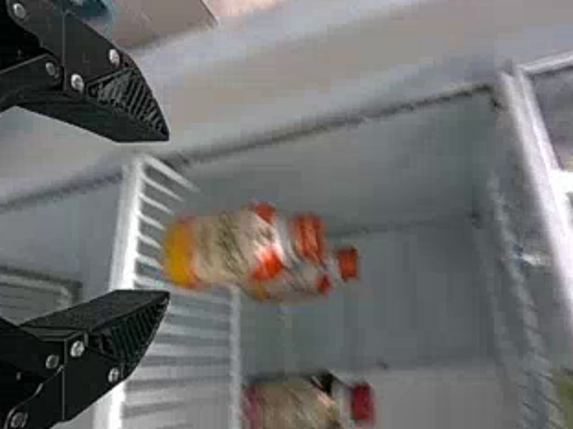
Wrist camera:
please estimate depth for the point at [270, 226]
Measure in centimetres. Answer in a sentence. In this image, the depth of the point at [270, 226] is roughly 30.8 cm.
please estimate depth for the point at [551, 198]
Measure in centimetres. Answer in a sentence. In this image, the depth of the point at [551, 198] is roughly 20.1 cm.
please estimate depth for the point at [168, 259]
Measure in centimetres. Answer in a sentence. In this image, the depth of the point at [168, 259] is roughly 33.1 cm.
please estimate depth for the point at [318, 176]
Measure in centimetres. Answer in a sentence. In this image, the depth of the point at [318, 176] is roughly 40.6 cm.
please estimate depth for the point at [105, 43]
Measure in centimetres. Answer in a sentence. In this image, the depth of the point at [105, 43] is roughly 14.0 cm.
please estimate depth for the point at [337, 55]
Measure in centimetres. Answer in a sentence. In this image, the depth of the point at [337, 55] is roughly 25.6 cm.
